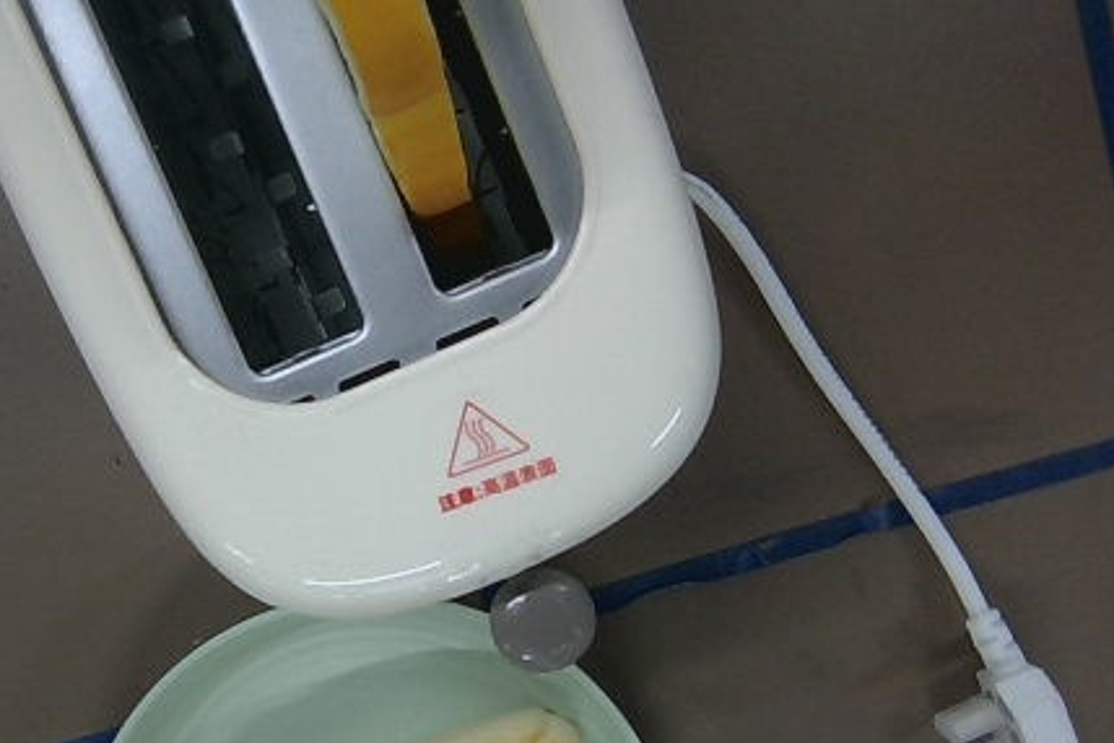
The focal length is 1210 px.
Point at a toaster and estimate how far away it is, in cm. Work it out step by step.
Position in the image: (364, 396)
Endpoints: (55, 298), (632, 31)
Size in the image = √((632 - 55)² + (298 - 31)²) = 636 px
Actual size ≈ 12.8 cm
Distance from the camera = focal length × actual size / size in the image = 1210 × 12.8 / 636 = 24.4 cm
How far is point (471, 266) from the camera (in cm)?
26.0
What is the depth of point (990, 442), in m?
0.406
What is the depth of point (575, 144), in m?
0.241
